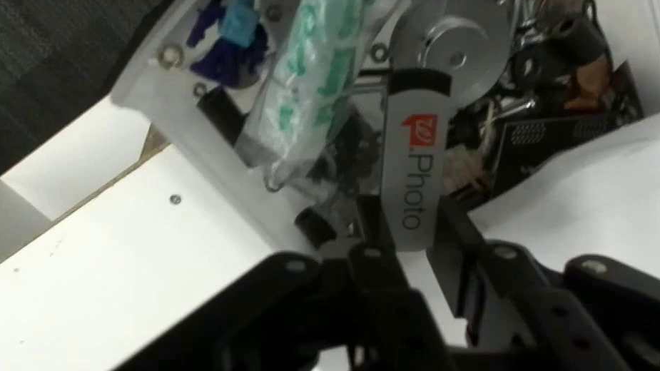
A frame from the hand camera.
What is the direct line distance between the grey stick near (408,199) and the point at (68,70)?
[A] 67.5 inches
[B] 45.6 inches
B
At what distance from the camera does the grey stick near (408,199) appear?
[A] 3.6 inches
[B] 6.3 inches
B
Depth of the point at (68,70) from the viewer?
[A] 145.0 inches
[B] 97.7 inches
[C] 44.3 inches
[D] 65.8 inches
C
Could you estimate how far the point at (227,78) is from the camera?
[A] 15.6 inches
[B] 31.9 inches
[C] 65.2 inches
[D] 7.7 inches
D
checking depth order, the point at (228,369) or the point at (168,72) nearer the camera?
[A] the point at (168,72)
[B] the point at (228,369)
B
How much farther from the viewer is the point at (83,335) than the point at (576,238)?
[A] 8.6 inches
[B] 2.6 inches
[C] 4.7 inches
A
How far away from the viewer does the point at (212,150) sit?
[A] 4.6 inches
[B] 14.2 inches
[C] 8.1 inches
C
